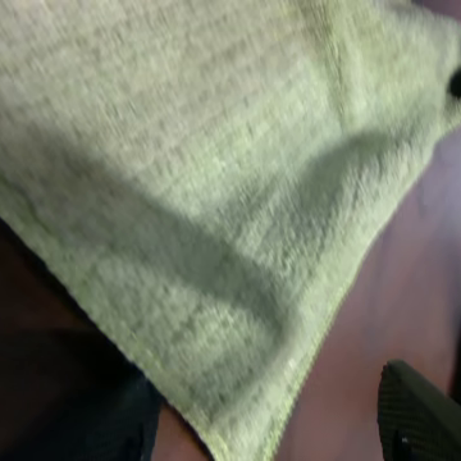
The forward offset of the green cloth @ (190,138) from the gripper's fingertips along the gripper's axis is 42 millimetres.
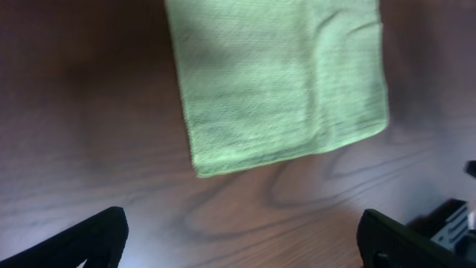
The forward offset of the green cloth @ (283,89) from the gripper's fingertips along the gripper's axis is 186 millimetres.
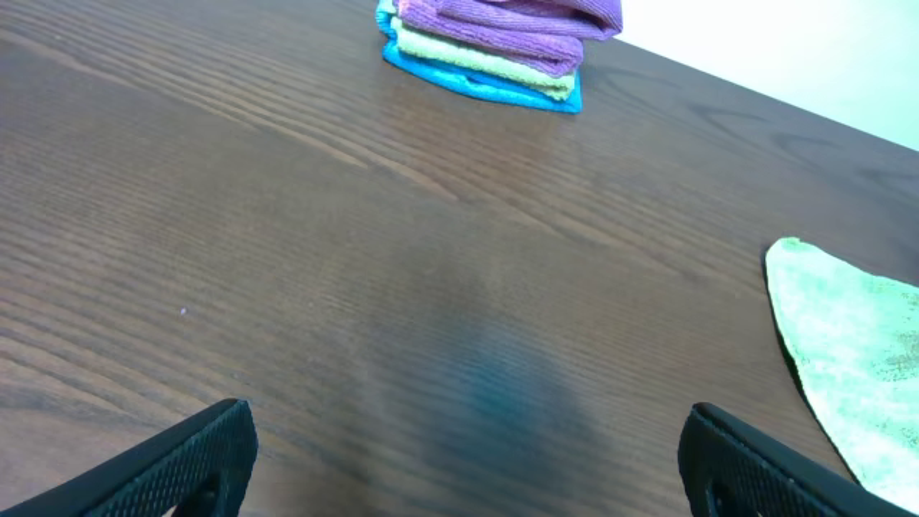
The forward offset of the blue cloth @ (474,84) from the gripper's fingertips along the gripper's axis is 332 millimetres.
